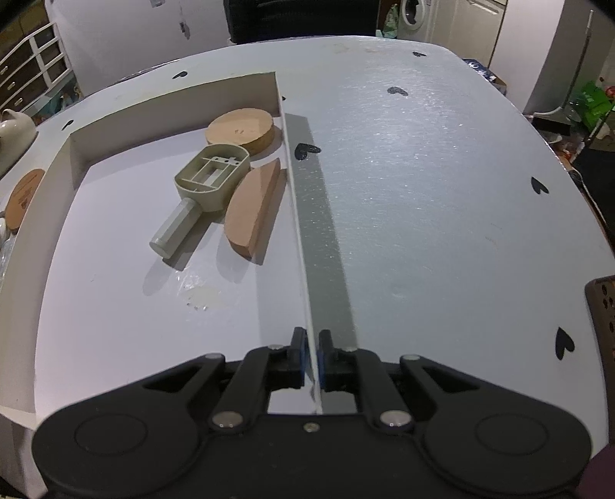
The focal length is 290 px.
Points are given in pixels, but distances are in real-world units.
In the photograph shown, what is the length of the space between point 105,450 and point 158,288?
170 millimetres

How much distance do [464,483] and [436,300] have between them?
159 mm

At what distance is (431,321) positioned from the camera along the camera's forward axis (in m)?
0.17

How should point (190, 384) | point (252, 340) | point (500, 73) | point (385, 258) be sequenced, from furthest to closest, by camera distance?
point (500, 73) > point (385, 258) > point (252, 340) > point (190, 384)

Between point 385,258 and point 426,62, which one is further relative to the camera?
point 426,62

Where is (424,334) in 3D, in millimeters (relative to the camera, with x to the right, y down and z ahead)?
(70, 43, 170)

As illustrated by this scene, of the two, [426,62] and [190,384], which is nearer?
[190,384]

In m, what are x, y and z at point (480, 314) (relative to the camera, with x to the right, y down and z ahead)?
(0.116, 0.034, 0.174)

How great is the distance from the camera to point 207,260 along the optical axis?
0.20 metres

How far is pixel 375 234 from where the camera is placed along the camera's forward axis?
0.20 metres

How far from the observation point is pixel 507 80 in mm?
1115

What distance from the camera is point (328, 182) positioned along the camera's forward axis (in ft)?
0.76

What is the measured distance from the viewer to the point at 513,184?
233 mm

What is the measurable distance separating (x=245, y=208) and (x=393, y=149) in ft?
0.50

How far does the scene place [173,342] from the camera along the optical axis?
168mm

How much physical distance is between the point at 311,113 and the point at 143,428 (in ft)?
1.03

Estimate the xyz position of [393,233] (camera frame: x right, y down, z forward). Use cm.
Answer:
(5.8, -2.4, 20.5)

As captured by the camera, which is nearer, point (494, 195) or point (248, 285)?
point (248, 285)

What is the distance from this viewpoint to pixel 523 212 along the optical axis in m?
0.22

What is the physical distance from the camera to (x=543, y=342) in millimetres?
161

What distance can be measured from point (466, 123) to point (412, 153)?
0.12 m

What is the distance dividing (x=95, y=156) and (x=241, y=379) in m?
0.37

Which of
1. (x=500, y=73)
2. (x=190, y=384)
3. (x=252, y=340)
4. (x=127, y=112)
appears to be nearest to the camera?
(x=190, y=384)
